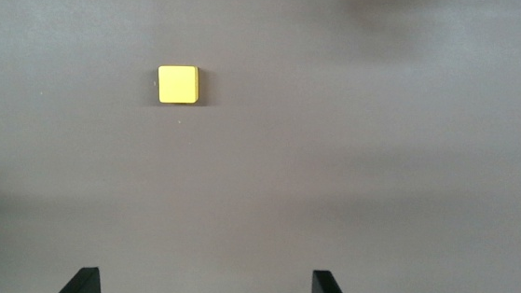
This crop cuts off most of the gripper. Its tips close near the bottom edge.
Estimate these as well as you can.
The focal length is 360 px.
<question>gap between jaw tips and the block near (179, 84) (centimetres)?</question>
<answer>36.9</answer>
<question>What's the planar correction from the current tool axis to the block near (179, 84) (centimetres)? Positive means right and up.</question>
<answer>(-6.0, 10.8)</answer>
